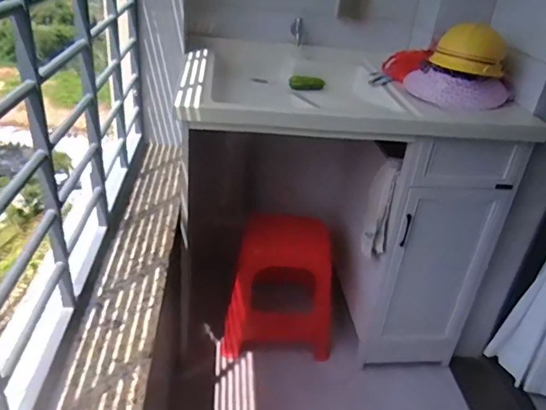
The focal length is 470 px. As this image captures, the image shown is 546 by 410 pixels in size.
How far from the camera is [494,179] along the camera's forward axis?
133.2 cm

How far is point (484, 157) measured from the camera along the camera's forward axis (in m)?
1.279

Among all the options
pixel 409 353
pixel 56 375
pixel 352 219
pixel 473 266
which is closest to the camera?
pixel 56 375

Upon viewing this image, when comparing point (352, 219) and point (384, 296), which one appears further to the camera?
point (352, 219)

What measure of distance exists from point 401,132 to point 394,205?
0.267 metres

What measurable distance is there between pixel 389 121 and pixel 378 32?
0.692 m

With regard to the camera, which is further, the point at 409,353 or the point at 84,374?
the point at 409,353

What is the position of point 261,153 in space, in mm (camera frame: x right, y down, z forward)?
(-44, -195, 1803)

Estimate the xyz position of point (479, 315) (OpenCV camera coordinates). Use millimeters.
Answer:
(738, 395, 1687)

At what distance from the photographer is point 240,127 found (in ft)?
3.968

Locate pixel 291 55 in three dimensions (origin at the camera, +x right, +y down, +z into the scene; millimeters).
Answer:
(68, -533, 1688)

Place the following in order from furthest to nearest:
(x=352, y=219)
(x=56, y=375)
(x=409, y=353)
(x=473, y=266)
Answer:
(x=352, y=219)
(x=409, y=353)
(x=473, y=266)
(x=56, y=375)

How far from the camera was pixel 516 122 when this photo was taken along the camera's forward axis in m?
1.238

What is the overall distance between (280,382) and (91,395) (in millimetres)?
973

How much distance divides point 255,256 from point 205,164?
48.2 centimetres

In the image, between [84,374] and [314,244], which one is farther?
[314,244]

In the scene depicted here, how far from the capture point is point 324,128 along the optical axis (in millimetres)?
1248

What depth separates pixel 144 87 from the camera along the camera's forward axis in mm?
1575

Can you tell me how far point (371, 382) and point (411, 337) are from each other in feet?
0.698

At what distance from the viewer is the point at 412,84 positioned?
1421 millimetres

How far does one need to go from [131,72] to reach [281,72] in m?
0.514

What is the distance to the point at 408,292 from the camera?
1.555 meters

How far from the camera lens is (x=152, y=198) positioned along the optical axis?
141.2 cm
